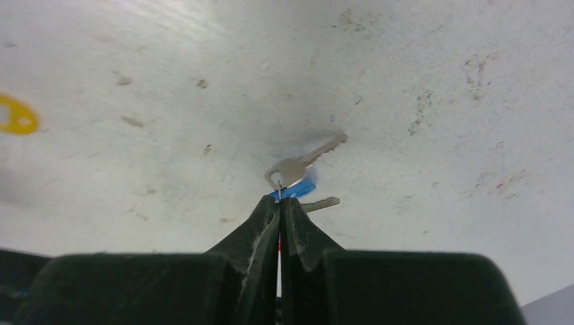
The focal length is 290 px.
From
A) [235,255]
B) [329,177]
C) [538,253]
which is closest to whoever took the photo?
[235,255]

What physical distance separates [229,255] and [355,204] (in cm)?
16.2

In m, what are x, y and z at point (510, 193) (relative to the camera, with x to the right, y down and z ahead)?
(0.177, 0.025, 0.227)

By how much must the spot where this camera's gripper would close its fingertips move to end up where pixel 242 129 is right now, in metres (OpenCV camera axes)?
(-0.021, -0.036, 0.016)

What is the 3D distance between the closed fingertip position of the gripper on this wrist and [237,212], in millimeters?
73

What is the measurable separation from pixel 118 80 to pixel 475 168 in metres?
0.226

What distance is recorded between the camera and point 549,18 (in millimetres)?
138

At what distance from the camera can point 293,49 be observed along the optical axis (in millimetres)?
137

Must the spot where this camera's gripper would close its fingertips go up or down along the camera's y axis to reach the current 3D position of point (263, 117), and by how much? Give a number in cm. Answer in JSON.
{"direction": "up", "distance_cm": 4.3}

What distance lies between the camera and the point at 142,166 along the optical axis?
176mm

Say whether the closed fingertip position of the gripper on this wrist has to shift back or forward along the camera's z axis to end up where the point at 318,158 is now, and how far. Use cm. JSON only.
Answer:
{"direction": "forward", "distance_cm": 3.5}

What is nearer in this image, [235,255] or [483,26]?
[235,255]

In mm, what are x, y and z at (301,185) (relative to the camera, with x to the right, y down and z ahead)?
(11, 16, 199)

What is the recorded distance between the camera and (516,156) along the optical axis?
0.654ft

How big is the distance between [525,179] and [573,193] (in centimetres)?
5.8

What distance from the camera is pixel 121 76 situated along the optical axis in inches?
5.44

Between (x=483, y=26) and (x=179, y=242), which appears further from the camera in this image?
(x=179, y=242)

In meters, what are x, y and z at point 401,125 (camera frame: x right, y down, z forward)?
(0.069, -0.022, 0.173)

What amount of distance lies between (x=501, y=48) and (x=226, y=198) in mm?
179

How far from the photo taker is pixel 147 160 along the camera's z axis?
0.173 meters

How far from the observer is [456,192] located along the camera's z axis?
0.220 metres

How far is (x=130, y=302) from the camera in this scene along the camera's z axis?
0.030 m

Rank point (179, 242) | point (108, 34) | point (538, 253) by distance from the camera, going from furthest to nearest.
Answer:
1. point (538, 253)
2. point (179, 242)
3. point (108, 34)

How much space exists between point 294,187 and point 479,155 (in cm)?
12.6

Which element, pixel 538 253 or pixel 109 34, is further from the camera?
pixel 538 253

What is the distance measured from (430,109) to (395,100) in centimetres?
2.3

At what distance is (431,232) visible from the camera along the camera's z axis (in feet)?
0.832
